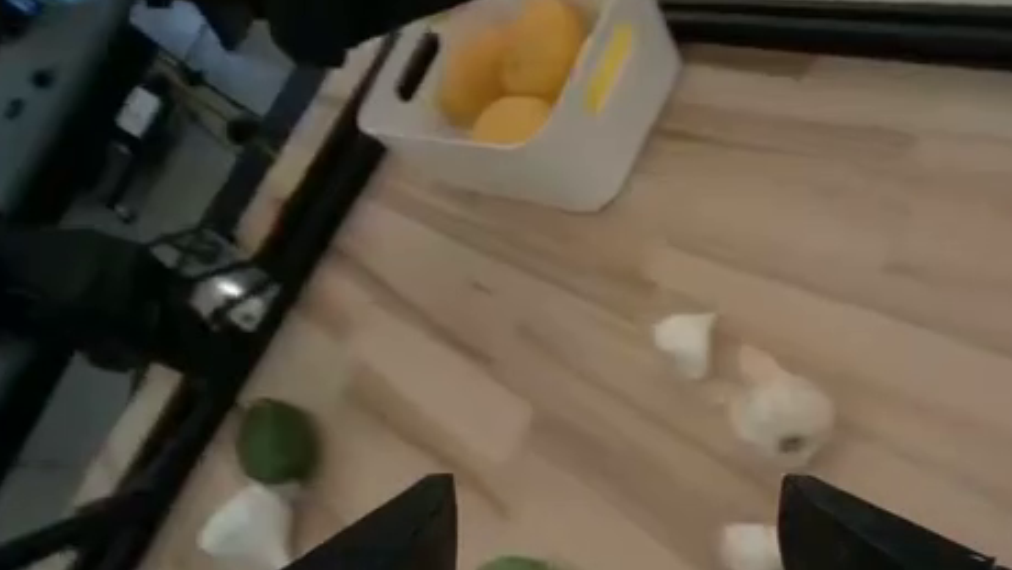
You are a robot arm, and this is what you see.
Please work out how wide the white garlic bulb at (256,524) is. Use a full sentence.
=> Side to side, the width of the white garlic bulb at (256,524) is about 5.1cm.
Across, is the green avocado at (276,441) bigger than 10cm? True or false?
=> false
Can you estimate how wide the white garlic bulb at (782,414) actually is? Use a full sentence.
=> The estimated width of the white garlic bulb at (782,414) is 3.9cm.
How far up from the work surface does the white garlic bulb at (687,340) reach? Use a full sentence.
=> In this pose, the height of the white garlic bulb at (687,340) is 2.3cm.
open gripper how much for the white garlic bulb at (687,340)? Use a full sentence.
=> The breadth of the white garlic bulb at (687,340) is about 2.7cm.
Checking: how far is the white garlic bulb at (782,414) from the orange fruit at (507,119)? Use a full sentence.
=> The distance separating the white garlic bulb at (782,414) and the orange fruit at (507,119) is roughly 26.3cm.
